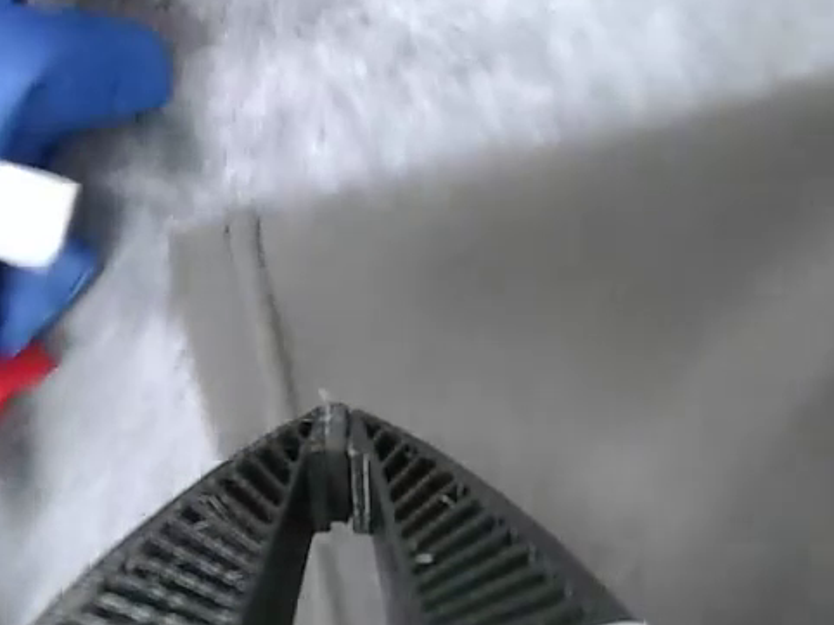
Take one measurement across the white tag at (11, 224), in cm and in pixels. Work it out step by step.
Physical size ~ 1.6 cm
Endpoints: (0, 261), (29, 168)
Size in the image = sqrt((29 - 0)**2 + (261 - 168)**2) = 97 px
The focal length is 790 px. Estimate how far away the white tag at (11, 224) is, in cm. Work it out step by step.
Depth = focal length * physical size / size in the image = 790 * 1.6 / 97 = 13.0 cm
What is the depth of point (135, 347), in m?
0.171
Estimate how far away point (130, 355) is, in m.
0.171
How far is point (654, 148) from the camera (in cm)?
16.2
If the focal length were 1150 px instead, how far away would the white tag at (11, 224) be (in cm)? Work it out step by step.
Depth = focal length * physical size / size in the image = 1150 * 1.6 / 97 = 19.0 cm
